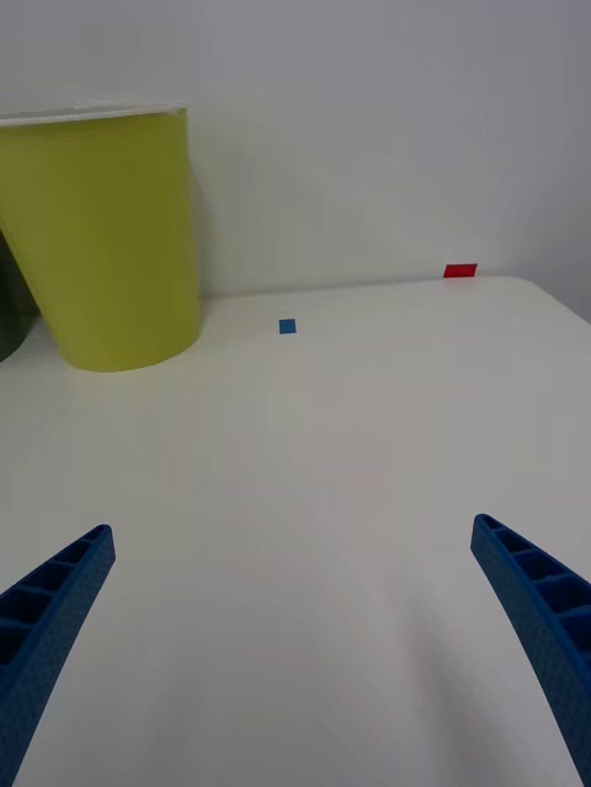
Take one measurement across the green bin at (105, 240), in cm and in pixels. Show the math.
True span ≈ 23.5 cm
Edge pixels: (89, 116), (108, 372)
Apparent span = √((108 − 89)² + (372 − 116)²) = 257 px
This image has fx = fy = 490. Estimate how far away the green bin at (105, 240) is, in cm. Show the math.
Distance from the camera = focal length × true span ÷ apparent span = 490 × 23.5 ÷ 257 = 44.8 cm
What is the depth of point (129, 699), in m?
0.229
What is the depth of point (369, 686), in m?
0.229
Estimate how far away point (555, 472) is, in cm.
34.2
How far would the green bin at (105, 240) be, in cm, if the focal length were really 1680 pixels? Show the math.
Distance from the camera = focal length × true span ÷ apparent span = 1680 × 23.5 ÷ 257 = 153.6 cm
